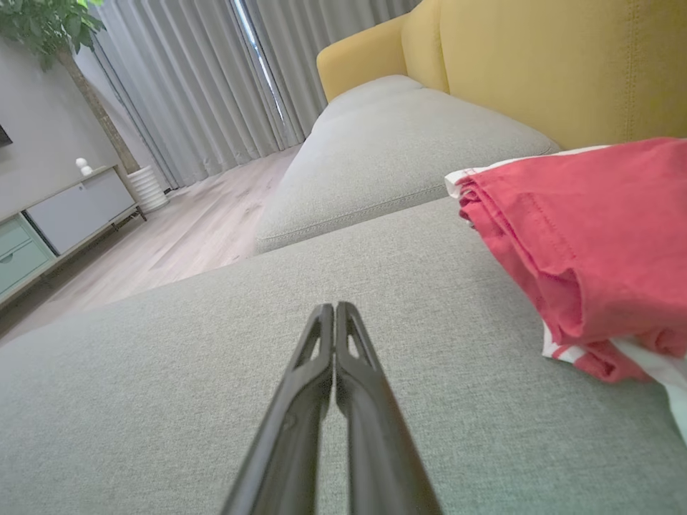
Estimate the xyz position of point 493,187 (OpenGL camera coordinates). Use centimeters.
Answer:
(8.0, 3.7, -19.5)

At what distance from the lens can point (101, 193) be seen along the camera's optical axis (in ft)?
8.237

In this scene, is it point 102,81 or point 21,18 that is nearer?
point 21,18

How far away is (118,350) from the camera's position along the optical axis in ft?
1.081

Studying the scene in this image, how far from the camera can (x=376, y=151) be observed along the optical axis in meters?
0.734

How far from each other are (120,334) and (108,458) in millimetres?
179

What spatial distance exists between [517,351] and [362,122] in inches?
40.39

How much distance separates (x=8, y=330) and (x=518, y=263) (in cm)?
241.2

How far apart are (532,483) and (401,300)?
13.7 cm

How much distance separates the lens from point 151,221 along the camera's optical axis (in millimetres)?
2823

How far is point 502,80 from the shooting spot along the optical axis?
2.783ft

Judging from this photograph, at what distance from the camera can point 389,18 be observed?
3.149m

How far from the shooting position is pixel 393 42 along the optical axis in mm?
2442

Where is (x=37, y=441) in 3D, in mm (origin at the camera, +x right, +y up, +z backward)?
(-241, -144, -251)

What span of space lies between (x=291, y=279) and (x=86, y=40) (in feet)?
11.231

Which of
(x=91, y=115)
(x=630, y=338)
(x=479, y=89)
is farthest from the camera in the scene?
(x=91, y=115)

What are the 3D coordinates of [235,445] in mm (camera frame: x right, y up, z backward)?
(-62, -107, -191)

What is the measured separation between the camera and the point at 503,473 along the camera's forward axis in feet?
0.468

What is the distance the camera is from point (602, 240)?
0.155 meters

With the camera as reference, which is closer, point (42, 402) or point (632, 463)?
point (632, 463)

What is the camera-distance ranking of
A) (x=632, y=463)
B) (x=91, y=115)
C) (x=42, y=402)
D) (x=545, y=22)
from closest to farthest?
(x=632, y=463) → (x=42, y=402) → (x=545, y=22) → (x=91, y=115)

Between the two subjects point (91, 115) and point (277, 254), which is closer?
point (277, 254)

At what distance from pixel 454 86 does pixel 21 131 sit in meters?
2.874
